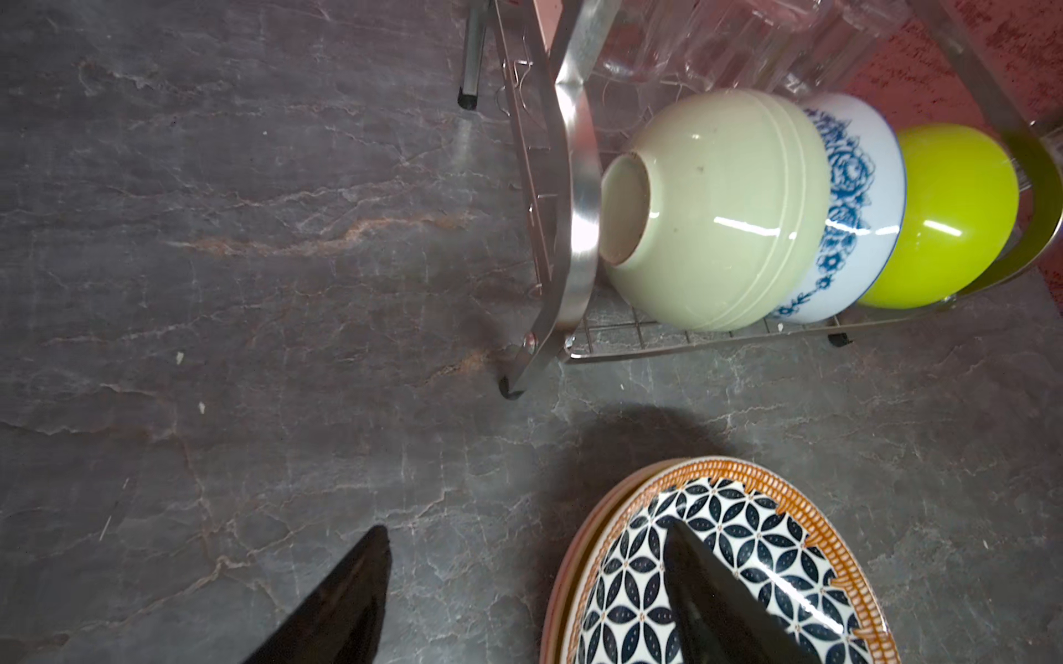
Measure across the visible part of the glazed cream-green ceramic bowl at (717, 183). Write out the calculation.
Physical size ≈ 9.9 cm
Edge pixels: (708, 329), (721, 91)
Size in pixels = sqrt((721 - 708)^2 + (329 - 91)^2) = 238 px
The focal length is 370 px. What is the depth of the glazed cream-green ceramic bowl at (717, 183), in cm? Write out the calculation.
Distance = focal length * physical size / size in pixels = 370 * 9.9 / 238 = 15.4 cm
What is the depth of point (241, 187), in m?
0.241
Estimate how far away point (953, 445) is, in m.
0.340
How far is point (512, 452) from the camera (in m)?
0.233
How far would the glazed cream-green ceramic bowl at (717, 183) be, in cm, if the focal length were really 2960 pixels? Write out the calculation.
Distance = focal length * physical size / size in pixels = 2960 * 9.9 / 238 = 123.1 cm
